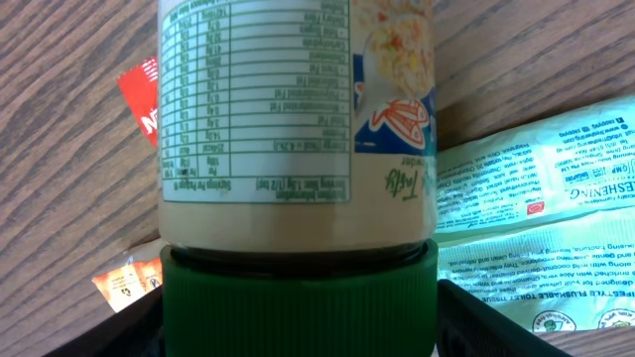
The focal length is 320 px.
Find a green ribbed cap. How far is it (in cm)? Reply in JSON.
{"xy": [362, 315], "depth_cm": 6.0}
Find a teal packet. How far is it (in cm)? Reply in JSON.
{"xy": [534, 236], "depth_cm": 10.5}
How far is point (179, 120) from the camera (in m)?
0.063
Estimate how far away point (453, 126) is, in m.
0.120
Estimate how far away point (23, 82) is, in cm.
13.2
